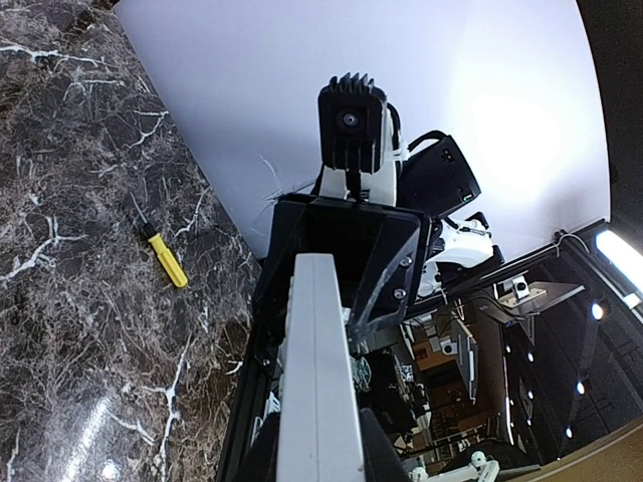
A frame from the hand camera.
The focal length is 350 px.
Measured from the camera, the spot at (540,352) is 171.5 in away.
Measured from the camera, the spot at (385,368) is 140.3 in away.
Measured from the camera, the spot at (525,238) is 30.4 in away.
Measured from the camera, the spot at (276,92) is 25.4 in away.
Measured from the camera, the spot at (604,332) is 118.9 in away.
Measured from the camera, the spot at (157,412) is 12.8 in away.
